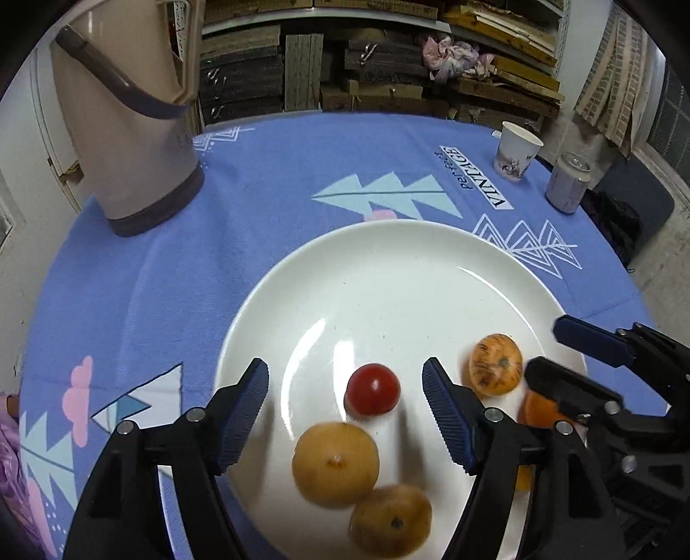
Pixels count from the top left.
farther from lens, the paper cup at x=515, y=150 or the table at x=268, y=215 - The paper cup.
the striped fruit at x=495, y=364/the blue-clothed bench at x=268, y=181 closer to camera - The striped fruit.
the red tomato at x=372, y=389/the surface at x=473, y=199 closer to camera - The red tomato at x=372, y=389.
range to the white plate at x=388, y=267 - 8.0 inches.
